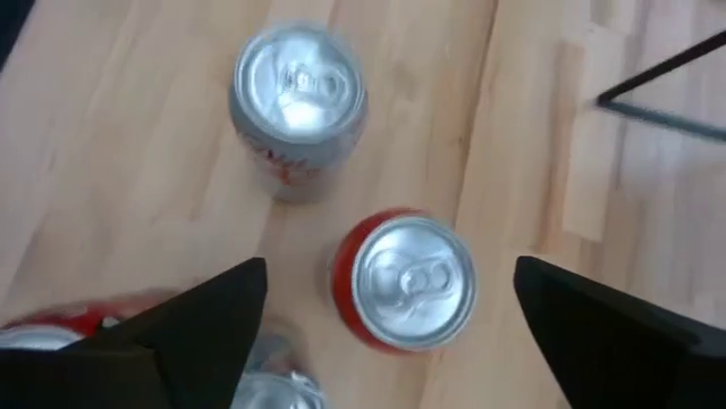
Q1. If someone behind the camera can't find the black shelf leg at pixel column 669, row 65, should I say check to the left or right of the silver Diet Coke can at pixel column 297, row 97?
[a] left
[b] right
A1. [b]

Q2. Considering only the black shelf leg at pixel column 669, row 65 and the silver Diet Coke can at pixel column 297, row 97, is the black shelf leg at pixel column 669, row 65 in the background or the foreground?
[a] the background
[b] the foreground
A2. [a]

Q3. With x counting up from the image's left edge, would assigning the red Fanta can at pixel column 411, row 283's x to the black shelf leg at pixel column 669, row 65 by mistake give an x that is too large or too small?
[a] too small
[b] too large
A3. [a]

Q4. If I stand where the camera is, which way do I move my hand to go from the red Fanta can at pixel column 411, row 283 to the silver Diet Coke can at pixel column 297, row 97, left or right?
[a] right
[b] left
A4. [b]

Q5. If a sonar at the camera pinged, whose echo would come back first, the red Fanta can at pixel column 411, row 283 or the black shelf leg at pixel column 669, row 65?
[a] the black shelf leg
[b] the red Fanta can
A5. [b]

